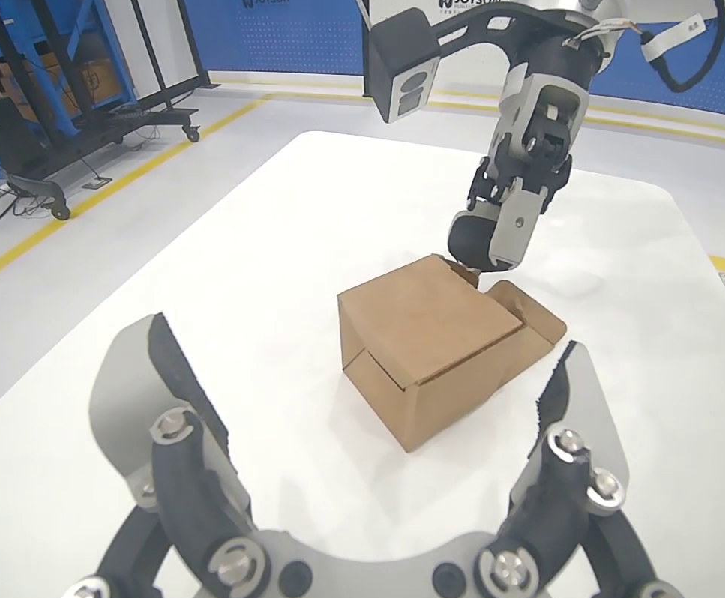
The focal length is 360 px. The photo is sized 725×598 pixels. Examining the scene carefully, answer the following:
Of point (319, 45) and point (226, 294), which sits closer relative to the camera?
point (226, 294)

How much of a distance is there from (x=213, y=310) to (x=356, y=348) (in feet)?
0.549

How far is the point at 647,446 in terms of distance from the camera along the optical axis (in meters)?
0.230

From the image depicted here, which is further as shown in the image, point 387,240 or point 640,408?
point 387,240

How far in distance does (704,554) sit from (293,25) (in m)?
3.551

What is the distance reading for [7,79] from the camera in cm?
182.5

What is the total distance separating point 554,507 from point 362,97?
11.048 ft

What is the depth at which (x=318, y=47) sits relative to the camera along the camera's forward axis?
2.890 m

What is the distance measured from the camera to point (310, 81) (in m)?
3.081

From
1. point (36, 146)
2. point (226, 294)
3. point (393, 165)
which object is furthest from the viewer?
point (36, 146)

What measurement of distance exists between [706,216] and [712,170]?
65.2cm

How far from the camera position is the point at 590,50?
228 mm

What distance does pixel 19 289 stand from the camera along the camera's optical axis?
1.329m

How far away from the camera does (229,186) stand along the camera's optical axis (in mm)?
1866

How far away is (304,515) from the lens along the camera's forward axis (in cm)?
20.0

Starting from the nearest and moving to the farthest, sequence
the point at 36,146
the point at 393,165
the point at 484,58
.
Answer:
the point at 393,165, the point at 36,146, the point at 484,58

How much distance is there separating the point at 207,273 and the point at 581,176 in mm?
544

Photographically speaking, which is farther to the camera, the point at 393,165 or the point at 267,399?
the point at 393,165

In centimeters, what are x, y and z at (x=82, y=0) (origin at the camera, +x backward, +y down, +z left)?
(-219.3, -184.4, 172.1)

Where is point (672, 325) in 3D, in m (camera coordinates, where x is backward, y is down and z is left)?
(-0.317, 0.024, -0.293)

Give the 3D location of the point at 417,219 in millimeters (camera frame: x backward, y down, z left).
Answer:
(-444, -97, -68)

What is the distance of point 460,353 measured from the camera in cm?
18.8

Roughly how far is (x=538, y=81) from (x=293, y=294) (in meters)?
0.249
